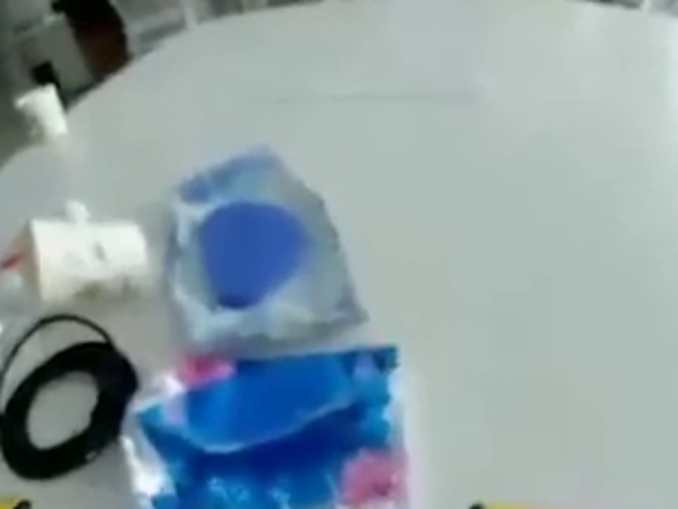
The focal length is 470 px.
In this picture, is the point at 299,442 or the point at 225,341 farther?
the point at 225,341

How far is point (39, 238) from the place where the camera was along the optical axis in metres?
0.268

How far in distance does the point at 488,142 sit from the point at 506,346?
0.234 m

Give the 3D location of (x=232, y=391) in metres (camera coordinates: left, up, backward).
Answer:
(0.056, -0.074, -0.244)

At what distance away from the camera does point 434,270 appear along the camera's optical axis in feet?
1.029

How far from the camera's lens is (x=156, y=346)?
0.970ft

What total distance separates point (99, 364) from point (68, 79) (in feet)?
14.855

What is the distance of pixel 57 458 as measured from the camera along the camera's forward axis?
0.739 feet

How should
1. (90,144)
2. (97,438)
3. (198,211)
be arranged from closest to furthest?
(97,438)
(198,211)
(90,144)

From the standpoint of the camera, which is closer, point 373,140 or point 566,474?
point 566,474

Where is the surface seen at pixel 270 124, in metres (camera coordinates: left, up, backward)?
(0.073, 0.149, -0.524)

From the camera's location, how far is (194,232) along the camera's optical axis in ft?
1.211

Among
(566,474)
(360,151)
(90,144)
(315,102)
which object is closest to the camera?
(566,474)

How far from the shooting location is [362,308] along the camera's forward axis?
280 mm

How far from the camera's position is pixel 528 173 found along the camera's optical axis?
382mm

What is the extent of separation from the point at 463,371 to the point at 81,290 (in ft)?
0.828

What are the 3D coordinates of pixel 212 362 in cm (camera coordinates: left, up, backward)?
(7.3, -6.3, -26.4)

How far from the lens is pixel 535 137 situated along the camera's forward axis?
0.426m

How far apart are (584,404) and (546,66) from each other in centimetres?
49.7

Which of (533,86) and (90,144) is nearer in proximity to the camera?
(533,86)

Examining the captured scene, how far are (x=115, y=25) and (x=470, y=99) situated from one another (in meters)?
3.263

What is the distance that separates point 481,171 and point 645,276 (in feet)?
0.544

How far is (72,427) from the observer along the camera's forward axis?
249 mm
